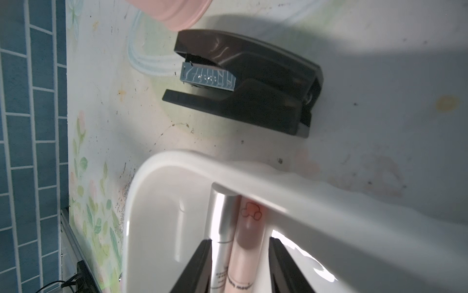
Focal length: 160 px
Work out how far left or right the silver lipstick is from the claw.

left: 0.7 centimeters

Work out how far left or right the black stapler @ (273, 81) is from the claw.

right: 1.8 centimeters

How far should the fingers shift up or down, in the wrist frame, to be in line with the silver lipstick?

up: 0.6 centimeters

vertical gripper-frame offset to the black stapler @ (273, 81)?

up: 8.0 centimeters

Could you estimate how far the black stapler @ (273, 81) is from the camera?

8.1 centimeters

